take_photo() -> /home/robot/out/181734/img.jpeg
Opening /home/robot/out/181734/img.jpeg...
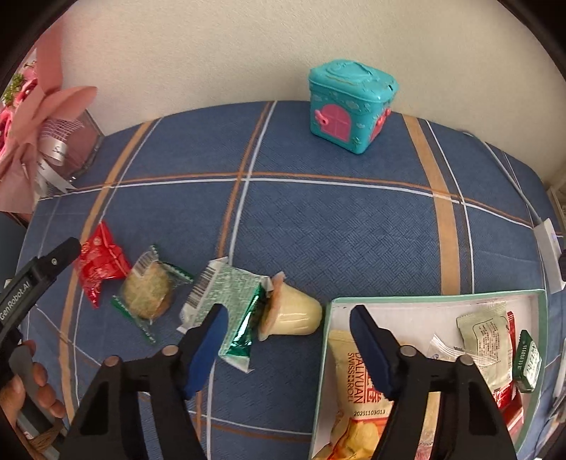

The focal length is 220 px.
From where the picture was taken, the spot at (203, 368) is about 7.5 centimetres away.
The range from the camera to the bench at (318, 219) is 18.5 centimetres.
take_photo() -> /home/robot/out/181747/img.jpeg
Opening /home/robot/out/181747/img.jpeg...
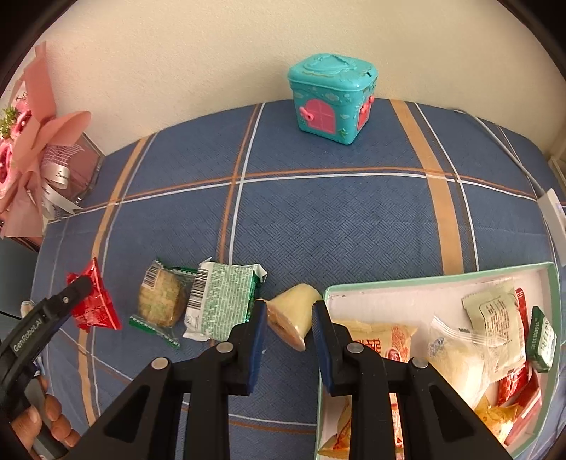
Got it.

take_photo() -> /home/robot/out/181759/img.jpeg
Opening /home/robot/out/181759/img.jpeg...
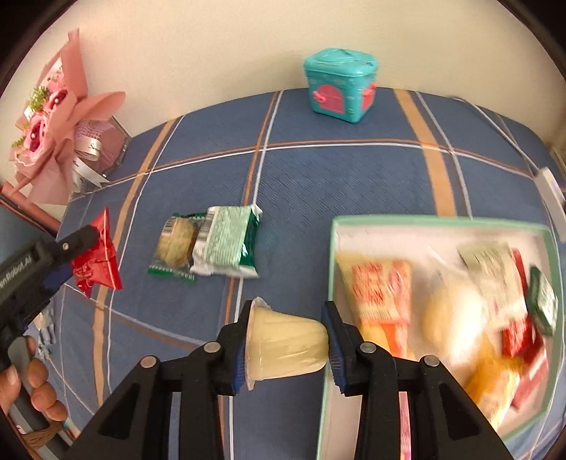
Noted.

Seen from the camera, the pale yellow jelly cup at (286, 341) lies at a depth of 9.2 centimetres.
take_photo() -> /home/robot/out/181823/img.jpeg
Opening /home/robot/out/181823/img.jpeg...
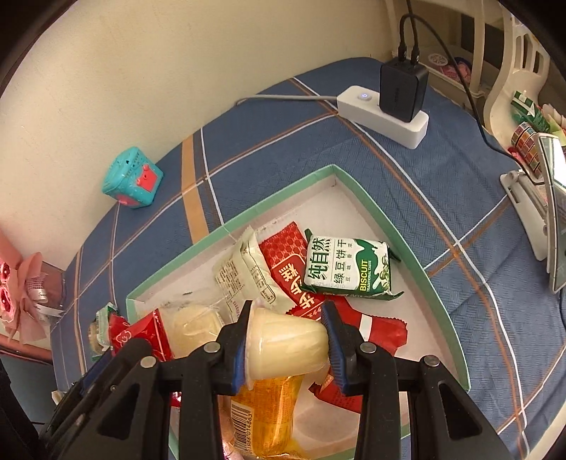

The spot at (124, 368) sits 7.5 centimetres from the camera.
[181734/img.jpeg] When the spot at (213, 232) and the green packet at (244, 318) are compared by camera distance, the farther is the spot at (213, 232).
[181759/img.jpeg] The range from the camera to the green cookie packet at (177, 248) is 21.1 centimetres.
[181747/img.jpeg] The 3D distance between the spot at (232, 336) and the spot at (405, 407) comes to 7.7 centimetres.
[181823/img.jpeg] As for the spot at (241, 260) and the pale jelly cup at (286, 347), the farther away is the spot at (241, 260).
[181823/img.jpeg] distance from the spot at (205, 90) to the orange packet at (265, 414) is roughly 44.4 centimetres
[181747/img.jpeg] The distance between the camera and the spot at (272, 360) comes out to 15.4 centimetres.
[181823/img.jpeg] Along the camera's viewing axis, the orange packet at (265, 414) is 11.5 centimetres out.
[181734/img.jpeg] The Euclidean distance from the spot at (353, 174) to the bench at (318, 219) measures 6.6 centimetres.
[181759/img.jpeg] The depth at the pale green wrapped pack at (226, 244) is 18.9 centimetres.
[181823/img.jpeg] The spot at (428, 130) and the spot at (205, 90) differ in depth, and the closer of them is the spot at (428, 130).
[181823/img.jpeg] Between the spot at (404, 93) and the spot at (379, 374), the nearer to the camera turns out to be the spot at (379, 374).
